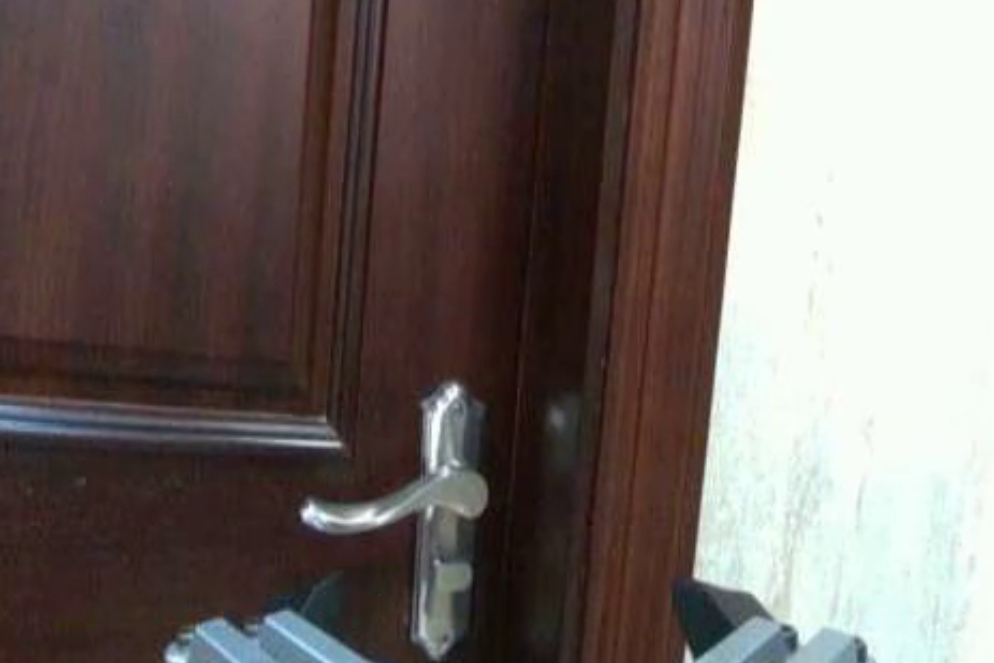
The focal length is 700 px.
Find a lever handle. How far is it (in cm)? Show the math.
Location: (456, 492)
Opposite edges: (300, 513), (485, 489)
Size in pixels = √((485 − 300)² + (513 − 489)²) = 187 px
Real size ≈ 11.9 cm
Depth = focal length × real size / size in pixels = 700 × 11.9 / 187 = 44.5 cm
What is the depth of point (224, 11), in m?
0.421
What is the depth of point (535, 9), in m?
0.481
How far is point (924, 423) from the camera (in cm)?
49.3
